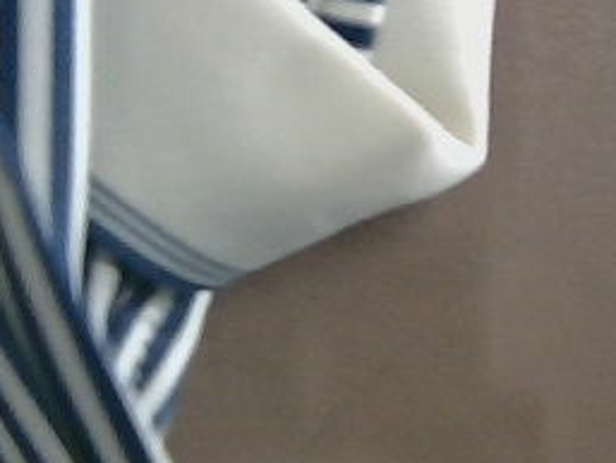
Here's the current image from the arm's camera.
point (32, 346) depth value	13.2 cm
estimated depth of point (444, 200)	16.9 cm
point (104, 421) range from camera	13.3 cm
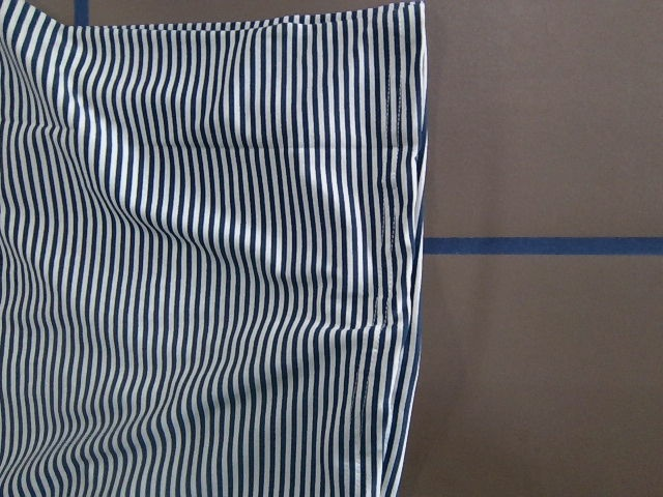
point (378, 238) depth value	27.6 cm
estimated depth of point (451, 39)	27.7 cm
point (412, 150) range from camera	27.2 cm
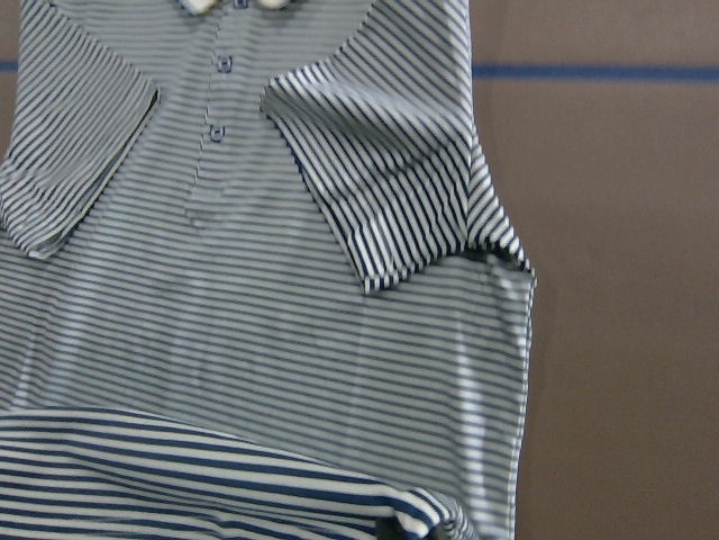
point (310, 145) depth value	35.7 cm
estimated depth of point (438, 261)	32.7 cm
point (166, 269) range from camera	37.9 cm
